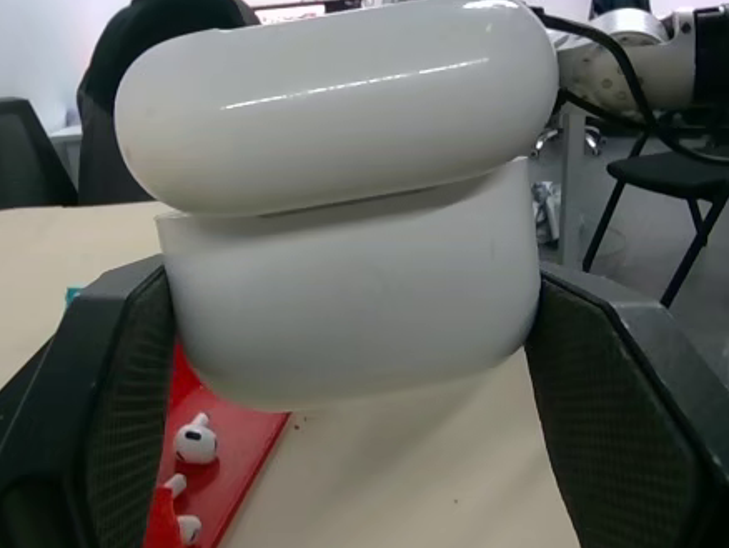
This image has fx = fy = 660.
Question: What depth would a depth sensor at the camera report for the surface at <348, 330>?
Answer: Estimated at 8.7 cm.

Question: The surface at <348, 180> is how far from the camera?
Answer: Looks like 8.0 cm.

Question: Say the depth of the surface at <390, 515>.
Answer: Approximately 27.9 cm.

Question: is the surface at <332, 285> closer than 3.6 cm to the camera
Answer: no

